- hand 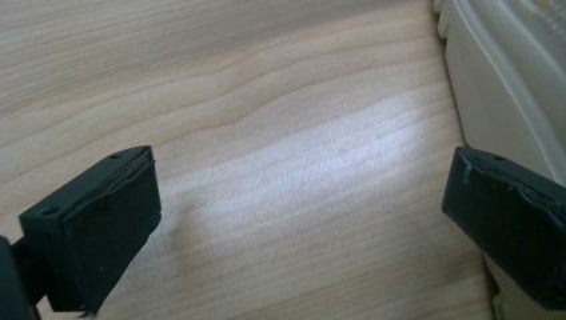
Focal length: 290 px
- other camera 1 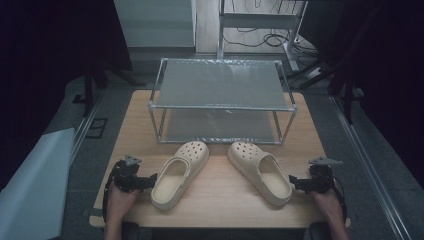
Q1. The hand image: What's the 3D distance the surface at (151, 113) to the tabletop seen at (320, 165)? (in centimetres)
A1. 7.6 cm.

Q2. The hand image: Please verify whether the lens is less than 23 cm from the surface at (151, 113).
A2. Yes.

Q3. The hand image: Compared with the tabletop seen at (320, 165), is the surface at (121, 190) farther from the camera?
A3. No.

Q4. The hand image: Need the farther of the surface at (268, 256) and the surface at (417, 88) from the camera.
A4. The surface at (417, 88).

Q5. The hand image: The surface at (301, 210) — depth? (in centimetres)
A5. 11.0 cm.

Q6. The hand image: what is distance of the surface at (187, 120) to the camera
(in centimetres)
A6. 12.3 cm.

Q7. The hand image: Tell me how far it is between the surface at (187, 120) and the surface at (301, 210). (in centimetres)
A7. 6.1 cm.

